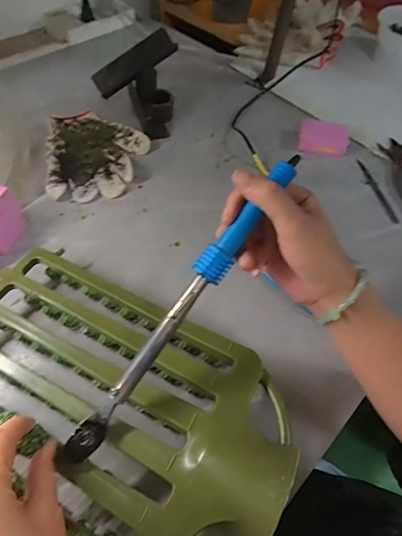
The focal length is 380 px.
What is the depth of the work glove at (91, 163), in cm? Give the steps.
Edges: (46, 148), (150, 148)
Actual span across the line of sight ≈ 16.0 cm
Span in pixels = 150 - 46 = 104 px
Distance from the camera = focal length · actual span / span in pixels = 380 · 16.0 / 104 = 58.5 cm
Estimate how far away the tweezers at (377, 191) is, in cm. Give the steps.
Edges: (356, 160), (398, 223)
Actual span across the line of sight ≈ 11.5 cm
Span in pixels = √((398 - 356)² + (223 - 160)²) = 76 px
Distance from the camera = focal length · actual span / span in pixels = 380 · 11.5 / 76 = 57.5 cm
